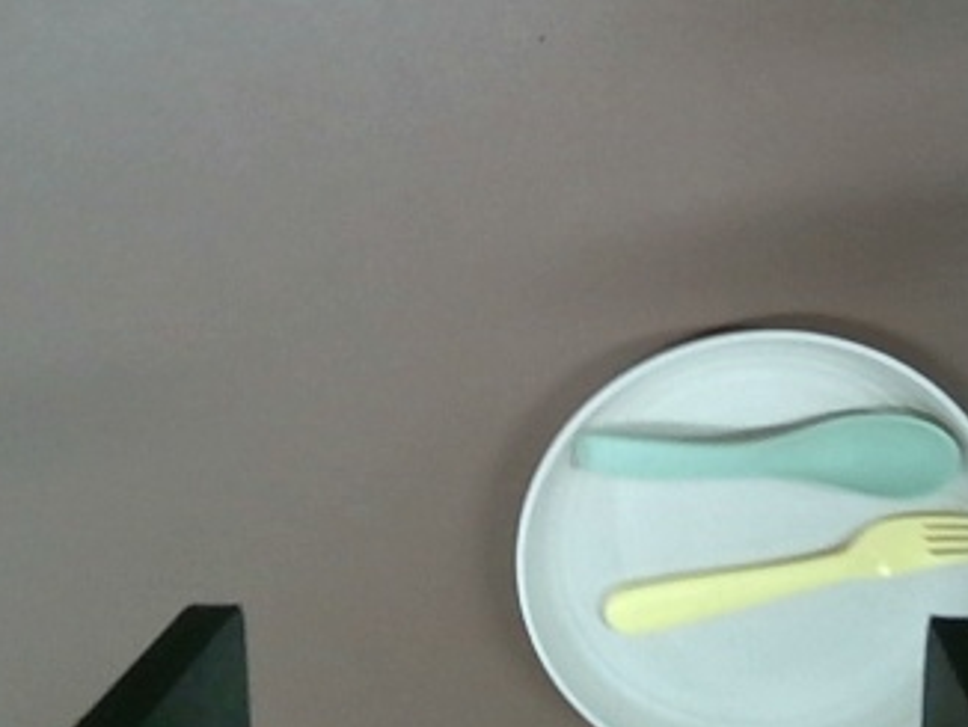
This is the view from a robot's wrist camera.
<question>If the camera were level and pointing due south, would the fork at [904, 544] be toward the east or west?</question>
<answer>west</answer>
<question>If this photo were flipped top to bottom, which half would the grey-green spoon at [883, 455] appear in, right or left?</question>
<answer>right</answer>
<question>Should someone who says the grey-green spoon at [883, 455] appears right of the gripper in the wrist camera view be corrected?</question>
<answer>no</answer>
